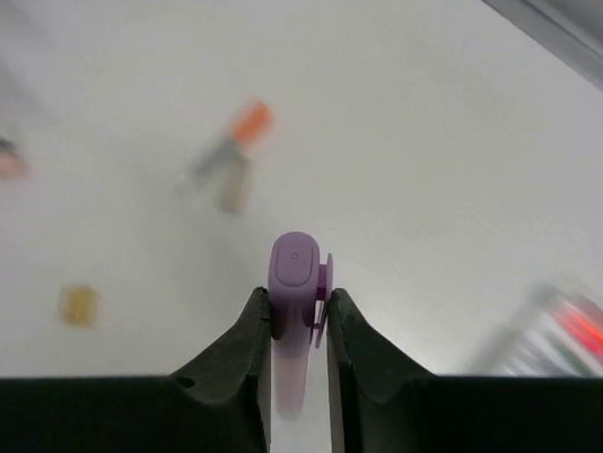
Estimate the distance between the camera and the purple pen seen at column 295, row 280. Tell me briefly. Roughly 12.3 cm from the viewpoint.
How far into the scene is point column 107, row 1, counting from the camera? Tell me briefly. 47.8 cm or so.
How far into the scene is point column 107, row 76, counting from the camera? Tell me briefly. Estimated at 45.9 cm.
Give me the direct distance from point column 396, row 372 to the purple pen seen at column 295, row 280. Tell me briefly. Best guess: 4.9 cm.
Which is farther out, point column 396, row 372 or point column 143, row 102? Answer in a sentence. Point column 143, row 102 sits farther back.
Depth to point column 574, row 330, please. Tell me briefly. Maybe 37.2 cm.
